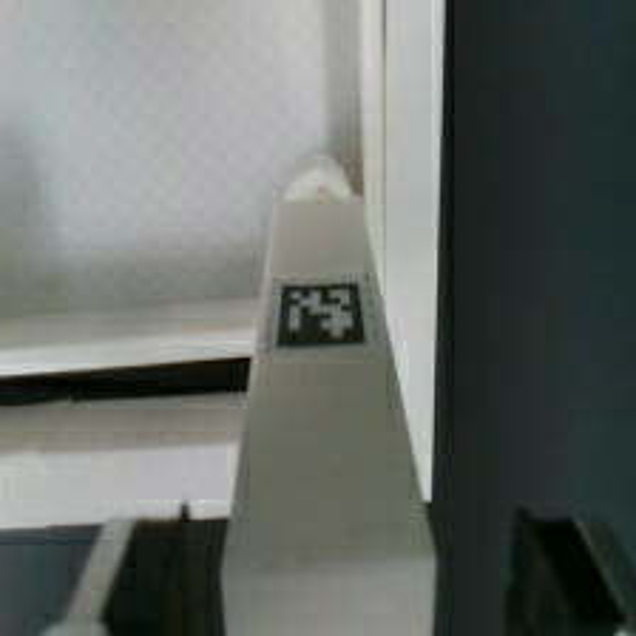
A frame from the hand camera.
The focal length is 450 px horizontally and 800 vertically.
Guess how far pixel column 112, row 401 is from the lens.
21.4 centimetres.
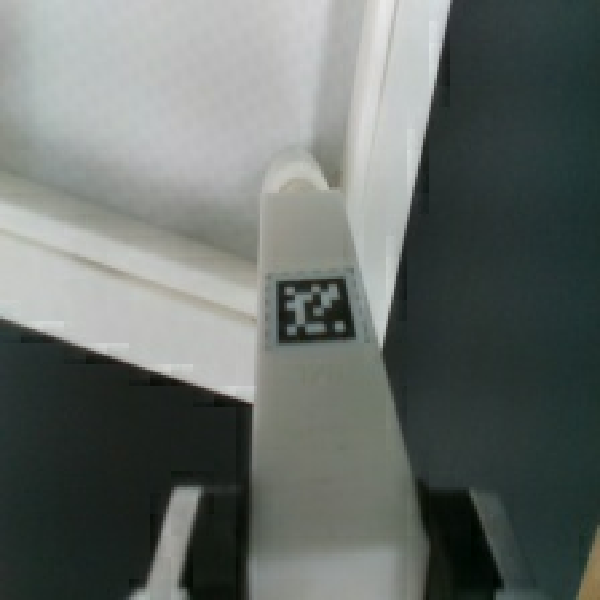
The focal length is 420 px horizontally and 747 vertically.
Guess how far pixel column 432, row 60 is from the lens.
17.3 centimetres.
